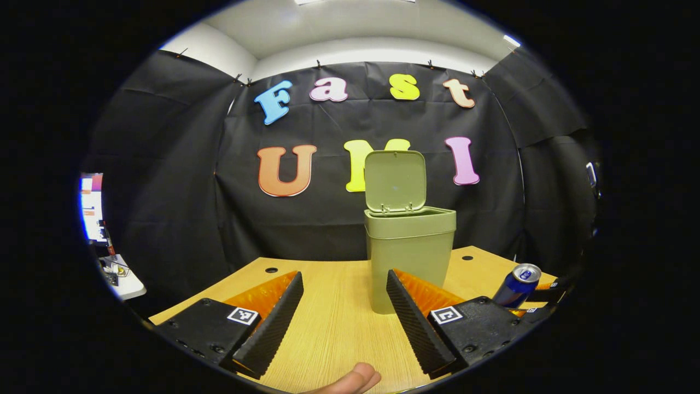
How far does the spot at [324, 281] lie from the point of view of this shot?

It's about 50.8 centimetres away.

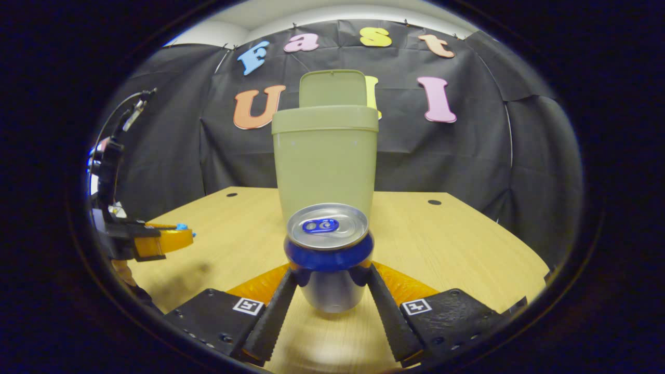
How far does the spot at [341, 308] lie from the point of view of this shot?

It's about 11.6 centimetres away.

